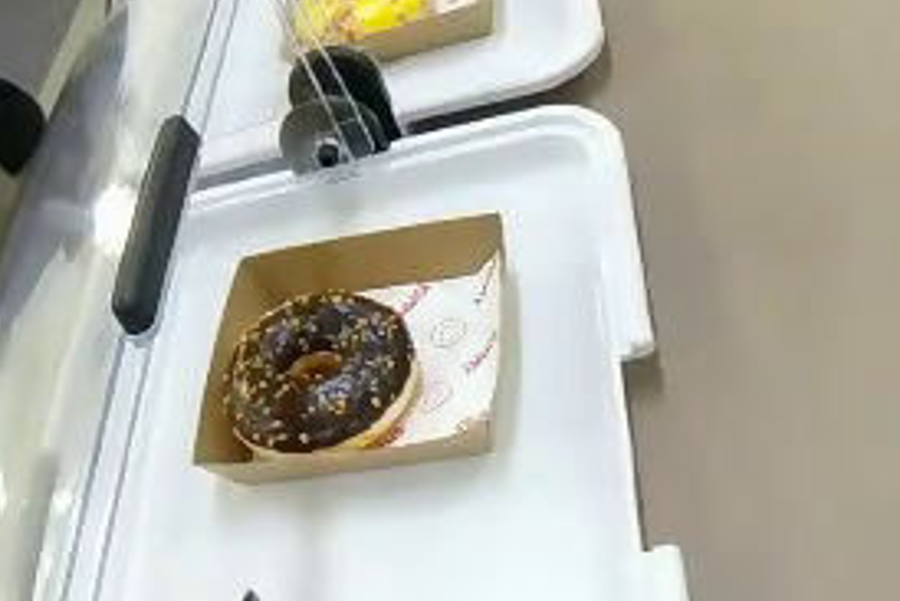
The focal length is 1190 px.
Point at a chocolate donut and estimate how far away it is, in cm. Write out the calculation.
Pixel: (323, 369)
Edges: (229, 382), (415, 362)
Apparent span = sqrt((415 - 229)**2 + (382 - 362)**2) = 187 px
Physical span ~ 8.9 cm
Distance from the camera = focal length * physical span / apparent span = 1190 * 8.9 / 187 = 56.6 cm
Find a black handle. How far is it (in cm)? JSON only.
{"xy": [142, 270], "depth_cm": 35.6}
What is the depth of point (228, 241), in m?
0.652
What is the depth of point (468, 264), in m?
0.594
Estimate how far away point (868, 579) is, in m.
0.432
